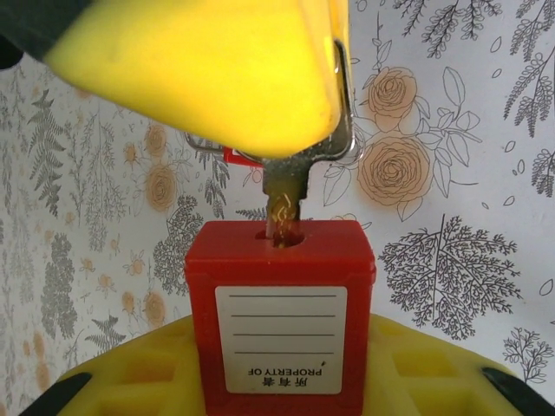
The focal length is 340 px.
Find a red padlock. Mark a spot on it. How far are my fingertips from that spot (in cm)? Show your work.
Where the fingertips would meet: pixel (286, 332), depth: about 9.4 cm
Red padlock: pixel (282, 314), depth: about 7.0 cm
Ahead = object depth - fingertip depth = 7.0 - 9.4 = -2.4 cm
Right of the fingertips: about -0.1 cm
Down from the fingertips: about -1.2 cm
Straight-line distance = sqrt(ahead^2 + right^2 + down^2) = sqrt((-2.4)^2 + (-0.1)^2 + (-1.2)^2) = 2.7 cm
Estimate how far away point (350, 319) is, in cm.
7.0
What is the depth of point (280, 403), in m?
0.077
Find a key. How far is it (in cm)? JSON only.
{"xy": [286, 175], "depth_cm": 6.8}
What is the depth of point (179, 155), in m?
0.274
